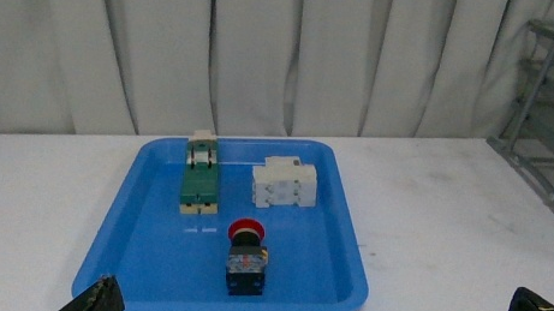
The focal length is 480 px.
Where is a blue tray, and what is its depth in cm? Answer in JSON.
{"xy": [166, 256], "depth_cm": 51.6}
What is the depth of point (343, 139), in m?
0.759
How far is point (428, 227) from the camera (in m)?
0.565
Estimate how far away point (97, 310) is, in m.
0.088
